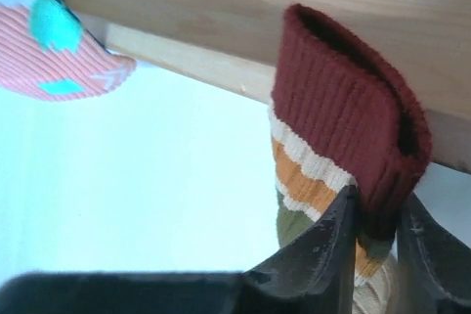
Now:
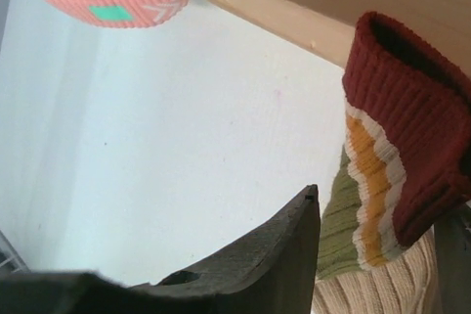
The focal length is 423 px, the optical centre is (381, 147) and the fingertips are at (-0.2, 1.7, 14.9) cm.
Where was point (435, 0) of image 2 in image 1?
[358, 28]
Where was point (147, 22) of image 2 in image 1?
[97, 90]
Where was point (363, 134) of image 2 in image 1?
[286, 162]
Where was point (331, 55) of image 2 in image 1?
[259, 95]
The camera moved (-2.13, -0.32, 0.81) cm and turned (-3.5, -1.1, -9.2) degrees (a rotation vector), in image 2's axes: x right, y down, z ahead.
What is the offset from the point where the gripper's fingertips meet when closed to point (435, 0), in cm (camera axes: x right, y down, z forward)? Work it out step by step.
In image 1: (358, 28)
Lens distortion: small
Corrected for the turn = (358, 28) rotated by (3.5, 1.1, 9.2) degrees = (388, -2)
Shift in x = 388 - 435 = -47 px
Pixels from centre = 388 - 381 = 7 px
Depth = (focal length × move right - pixels from centre × move ahead) / shift = (423 × (-2.13) - 7 × 0.81) / (-47) = (-900.99 - 5.67) / (-47) = -906.66 / (-47) = 19.3 cm
Right of the camera = (x - centre x) × depth / focal length = (435 - 381) × 19.3 / 423 = 2.5 cm
Down from the camera = (y - centre y) × depth / focal length = (0 - 147) × 19.3 / 423 = -6.7 cm
From the fingertips = (right, down, depth) - fingertips = (2.5, -6.7, 19.3) - (-0.2, 1.7, 14.9) = (2.7, -8.4, 4.4) cm
If I closed now, would that point be between the fingertips? no
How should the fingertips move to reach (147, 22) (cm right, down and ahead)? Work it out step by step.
In image 1: (97, 90)
Lens distortion: small
Corrected for the turn = (97, 90) rotated by (3.5, 1.1, 9.2) degrees = (120, 20)
Shift in x = 120 - 147 = -27 px
Pixels from centre = 120 - 381 = -261 px
Depth = (focal length × move right - pixels from centre × move ahead) / shift = (423 × (-2.13) - (-261) × 0.81) / (-27) = (-900.99 - (-211.41)) / (-27) = -689.58 / (-27) = 25.5 cm
Right of the camera ≈ -14.3 cm
Down from the camera ≈ -7.7 cm
From the fingertips = (right, down, depth) - fingertips = (-14.3, -7.7, 25.5) - (-0.2, 1.7, 14.9) = (-14.1, -9.4, 10.6) cm
If I closed now, would that point be between the fingertips? no
